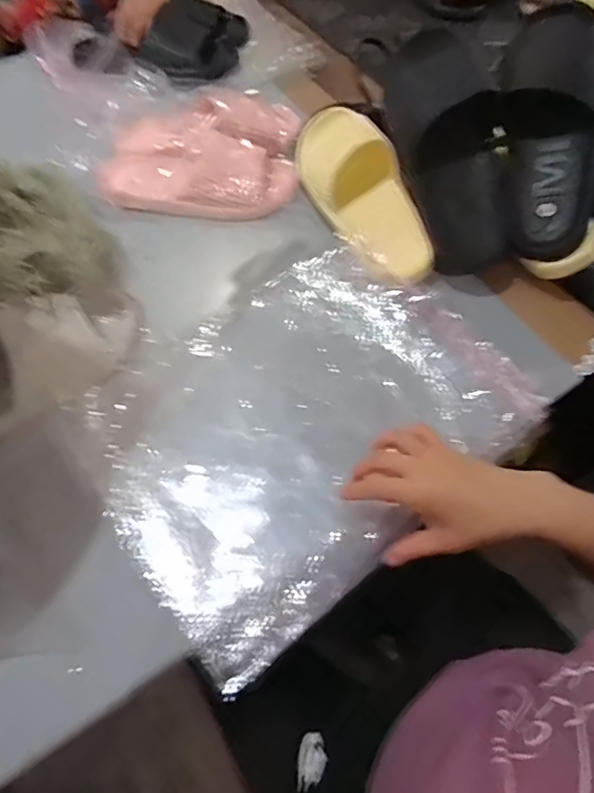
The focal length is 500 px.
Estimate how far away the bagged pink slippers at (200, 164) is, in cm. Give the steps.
Edges: (101, 167), (296, 189)
Real size across the view ≈ 25.5 cm
Size in the image = √((296 - 101)² + (189 - 167)²) = 196 px
Distance = focal length × real size / size in the image = 500 × 25.5 / 196 = 65.1 cm
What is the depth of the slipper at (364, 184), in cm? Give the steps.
Edges: (314, 115), (423, 280)
Real size across the view ≈ 23.1 cm
Size in the image = √((423 - 314)² + (280 - 115)²) = 198 px
Distance = focal length × real size / size in the image = 500 × 23.1 / 198 = 58.3 cm
